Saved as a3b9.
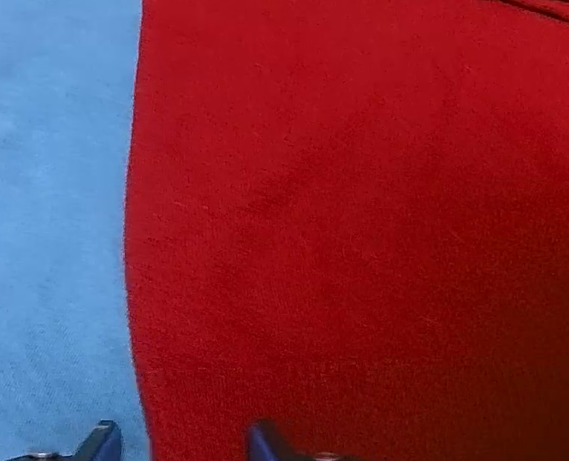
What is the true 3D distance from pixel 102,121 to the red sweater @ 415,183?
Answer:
Straight line: 129 mm.
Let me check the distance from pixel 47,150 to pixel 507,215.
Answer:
approx 189 mm
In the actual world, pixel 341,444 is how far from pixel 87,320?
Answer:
Just about 84 mm.
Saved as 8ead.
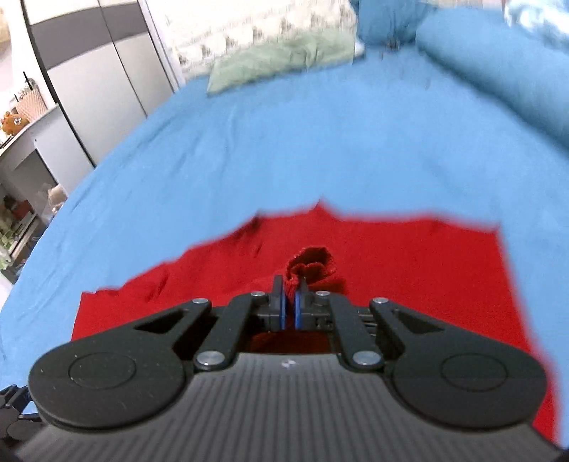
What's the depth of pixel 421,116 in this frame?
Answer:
421 mm from the camera.
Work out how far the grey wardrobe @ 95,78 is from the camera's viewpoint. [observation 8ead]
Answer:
It's about 836 mm away.
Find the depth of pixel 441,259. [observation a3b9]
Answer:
Approximately 204 mm.
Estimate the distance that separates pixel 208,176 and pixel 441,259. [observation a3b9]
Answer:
Around 92 mm, point to point.
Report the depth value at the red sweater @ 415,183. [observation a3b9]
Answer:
Roughly 227 mm from the viewpoint.
